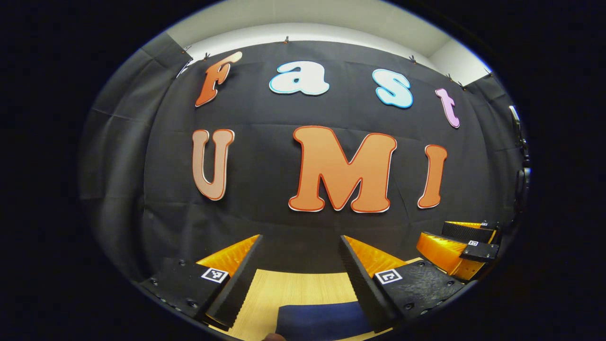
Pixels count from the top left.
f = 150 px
- how far point 372,272 from point 315,262
a: 75.3 cm
b: 144.2 cm
c: 20.6 cm
d: 39.4 cm
- c
- how far point 245,183 from point 241,168
a: 28.7 cm
b: 6.6 cm
c: 13.7 cm
d: 3.1 cm
- d
- how far point 237,127 from point 235,260
a: 25.0 cm
b: 12.8 cm
- a
- What's the camera depth reading for point 237,127?
a: 25.6 cm
b: 3.7 cm
c: 13.5 cm
d: 7.1 cm
- a
- What's nearer the camera in this picture, point 220,247 or point 315,262?
a: point 220,247
b: point 315,262
- b
- distance camera point 235,260
a: 38.3 cm
b: 18.9 cm
c: 9.4 cm
- c
